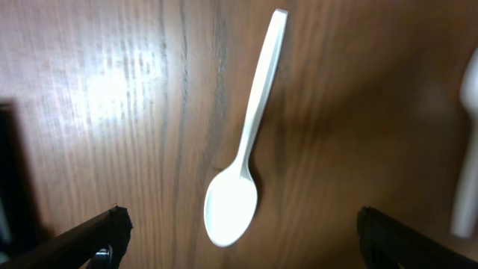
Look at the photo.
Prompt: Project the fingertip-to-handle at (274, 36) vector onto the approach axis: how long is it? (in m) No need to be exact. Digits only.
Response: 0.10

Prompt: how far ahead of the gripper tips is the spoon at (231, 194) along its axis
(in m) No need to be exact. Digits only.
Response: 0.08

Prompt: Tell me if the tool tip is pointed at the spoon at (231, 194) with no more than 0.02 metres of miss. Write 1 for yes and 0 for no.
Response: 0

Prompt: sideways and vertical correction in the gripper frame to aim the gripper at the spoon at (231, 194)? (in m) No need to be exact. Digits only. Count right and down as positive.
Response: -0.01, 0.05

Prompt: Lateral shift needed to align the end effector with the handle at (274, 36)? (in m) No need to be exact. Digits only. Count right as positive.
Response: 0.02

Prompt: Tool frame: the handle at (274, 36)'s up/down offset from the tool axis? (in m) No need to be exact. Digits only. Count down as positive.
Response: -0.06

